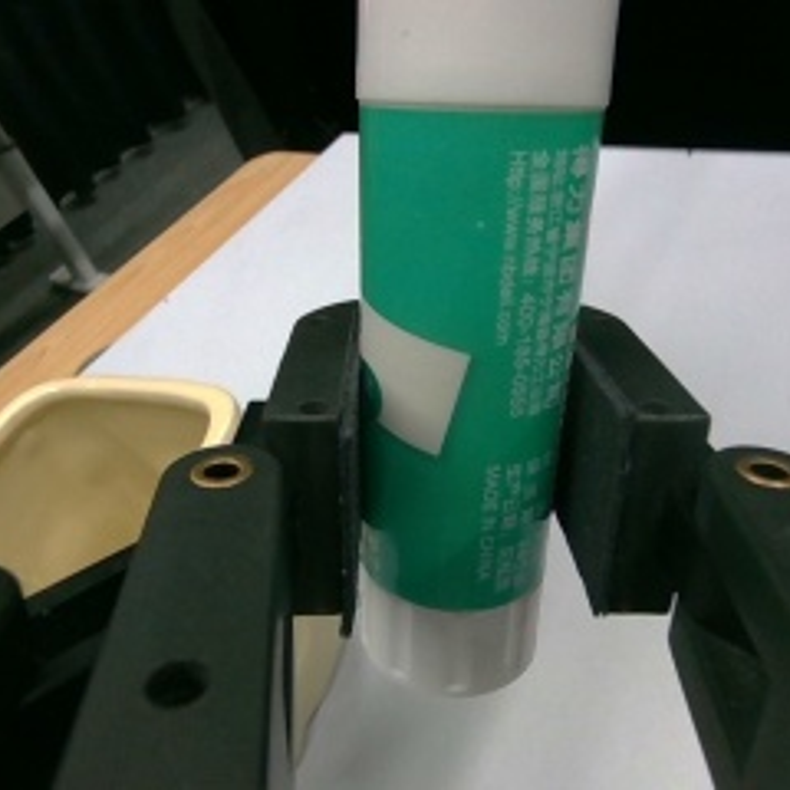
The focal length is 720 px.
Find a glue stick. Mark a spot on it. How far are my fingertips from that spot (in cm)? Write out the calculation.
Where the fingertips would meet: at (433, 364), depth ≈ 10.8 cm
Glue stick: at (482, 70), depth ≈ 7.2 cm
Forward = object depth - fingertip depth = 7.2 - 10.8 = -3.6 cm
Right of the fingertips ≈ 0.3 cm
Down from the fingertips ≈ -2.8 cm
Straight-line distance = √(forward² + right² + down²) = √((-3.6)² + 0.3² + (-2.8)²) = 4.6 cm
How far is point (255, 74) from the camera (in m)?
1.356
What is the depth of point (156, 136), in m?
2.445
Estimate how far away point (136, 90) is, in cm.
233.6
